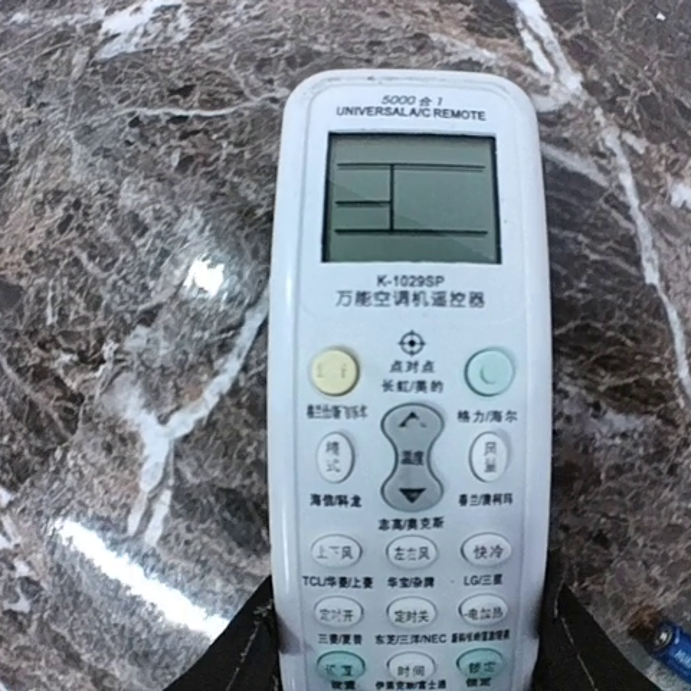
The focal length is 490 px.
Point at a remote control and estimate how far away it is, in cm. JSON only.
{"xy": [411, 423], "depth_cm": 7.7}
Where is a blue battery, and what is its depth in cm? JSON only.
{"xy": [683, 654], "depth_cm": 8.9}
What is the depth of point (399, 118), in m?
0.082
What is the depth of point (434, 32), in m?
0.108
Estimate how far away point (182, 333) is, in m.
0.101
